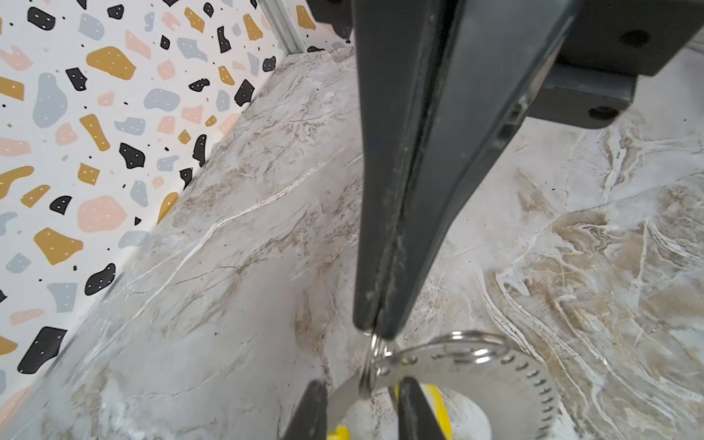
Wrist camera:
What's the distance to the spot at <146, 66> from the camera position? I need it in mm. About 557mm
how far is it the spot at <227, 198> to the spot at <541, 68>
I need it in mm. About 524mm
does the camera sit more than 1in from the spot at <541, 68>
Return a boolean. True
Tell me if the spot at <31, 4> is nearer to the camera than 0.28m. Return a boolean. False
